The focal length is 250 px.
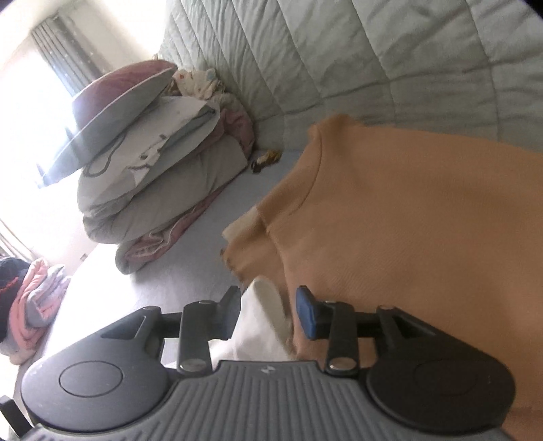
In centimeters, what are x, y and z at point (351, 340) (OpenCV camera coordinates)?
(2.5, 3.3, 6.7)

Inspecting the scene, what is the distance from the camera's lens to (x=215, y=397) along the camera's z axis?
1.75 inches

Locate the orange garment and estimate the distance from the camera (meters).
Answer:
[424,221], 0.152 meters

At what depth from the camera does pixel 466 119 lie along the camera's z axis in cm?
19.1

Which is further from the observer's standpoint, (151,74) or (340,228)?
(151,74)

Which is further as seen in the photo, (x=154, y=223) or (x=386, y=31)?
(x=154, y=223)

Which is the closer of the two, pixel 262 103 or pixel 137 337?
pixel 137 337

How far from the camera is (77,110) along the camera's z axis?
0.353 meters

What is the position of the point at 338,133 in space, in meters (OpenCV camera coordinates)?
(0.083, -0.115, 0.276)

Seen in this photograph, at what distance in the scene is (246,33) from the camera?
1.294 feet

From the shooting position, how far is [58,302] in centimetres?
100.9

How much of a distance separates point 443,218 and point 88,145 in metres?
0.585

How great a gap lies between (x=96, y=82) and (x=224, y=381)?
582 millimetres

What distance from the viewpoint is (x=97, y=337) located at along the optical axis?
0.192ft

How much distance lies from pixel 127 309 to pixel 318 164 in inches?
19.86

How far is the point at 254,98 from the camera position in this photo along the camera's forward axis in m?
0.546

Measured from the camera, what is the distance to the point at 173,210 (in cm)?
57.4

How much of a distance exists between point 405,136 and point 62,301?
1.609 m
